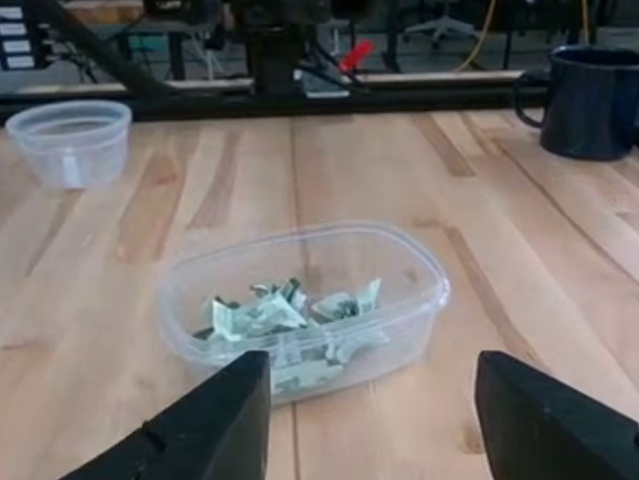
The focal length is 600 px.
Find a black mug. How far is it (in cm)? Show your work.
Location: (599, 82)
Endpoints: (565, 156), (592, 46)
Apparent size = √((592 − 565)² + (156 − 46)²) = 113 px
Actual size ≈ 11.1 cm
Depth = focal length × actual size / apparent size = 600 × 11.1 / 113 = 58.9 cm
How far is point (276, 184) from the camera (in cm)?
53.5
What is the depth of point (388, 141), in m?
0.623
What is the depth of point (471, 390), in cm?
30.9
